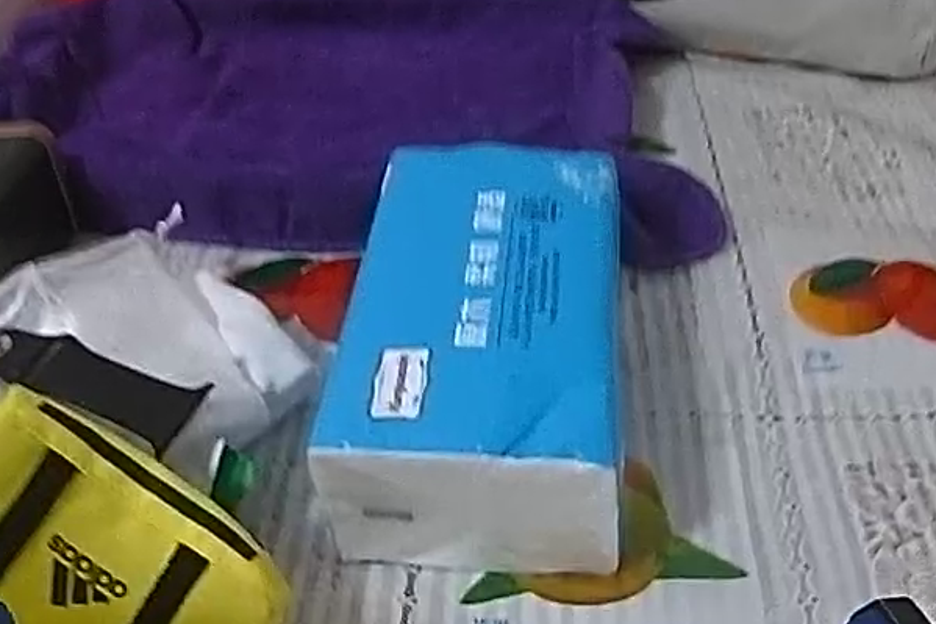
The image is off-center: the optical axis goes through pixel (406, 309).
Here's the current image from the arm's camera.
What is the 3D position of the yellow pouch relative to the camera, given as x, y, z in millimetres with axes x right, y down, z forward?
(-94, 69, 256)
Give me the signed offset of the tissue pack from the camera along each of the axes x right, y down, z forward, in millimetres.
(15, 10, 282)
